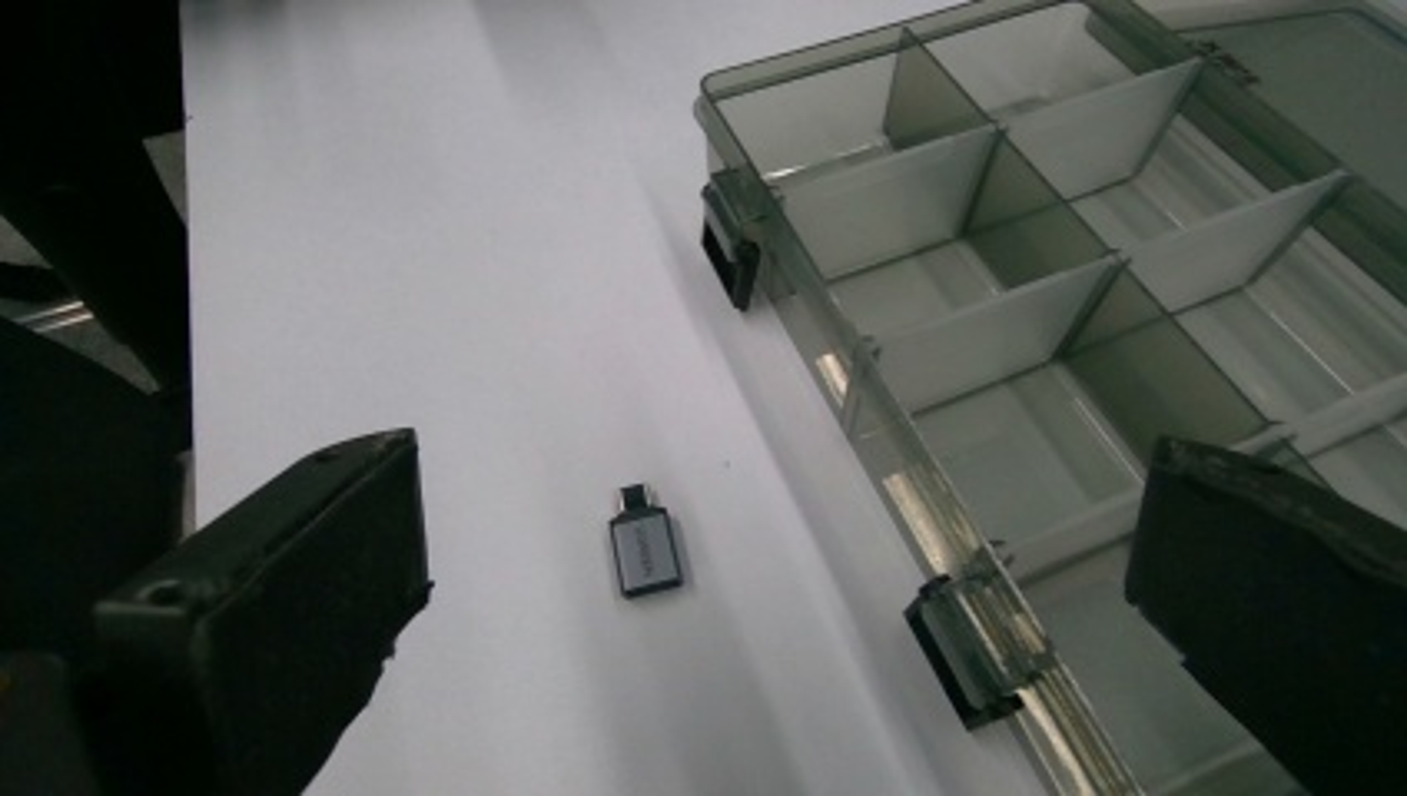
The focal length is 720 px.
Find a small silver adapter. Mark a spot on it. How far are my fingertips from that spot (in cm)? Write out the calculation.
Where the fingertips would meet: at (759, 453), depth ≈ 11.2 cm
Small silver adapter: at (645, 548), depth ≈ 16.8 cm
Forward = object depth - fingertip depth = 16.8 - 11.2 = 5.6 cm
Right of the fingertips ≈ -2.2 cm
Down from the fingertips ≈ 2.7 cm
Straight-line distance = √(forward² + right² + down²) = √(5.6² + (-2.2)² + 2.7²) = 6.6 cm
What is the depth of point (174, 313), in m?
0.418
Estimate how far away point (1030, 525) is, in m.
0.173
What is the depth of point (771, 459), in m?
0.186
